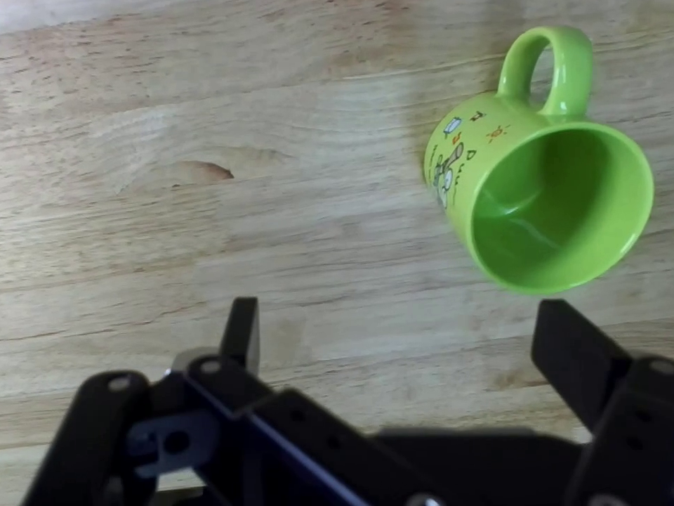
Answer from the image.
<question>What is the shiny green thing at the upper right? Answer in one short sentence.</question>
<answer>It is a mug lying on its side.</answer>
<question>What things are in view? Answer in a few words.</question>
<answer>A mug, a wooden surface and a black gripper.</answer>
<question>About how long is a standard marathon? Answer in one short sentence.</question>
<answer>A standard marathon is about 42 kilometres long.</answer>
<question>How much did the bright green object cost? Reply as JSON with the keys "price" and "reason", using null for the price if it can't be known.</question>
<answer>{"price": null, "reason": "The photo doesn't show what it cost, so I can't tell."}</answer>
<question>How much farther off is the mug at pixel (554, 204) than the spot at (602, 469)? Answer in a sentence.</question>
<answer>The additional distance from the camera to the mug at pixel (554, 204), beyond the spot at (602, 469), is 23.5cm.</answer>
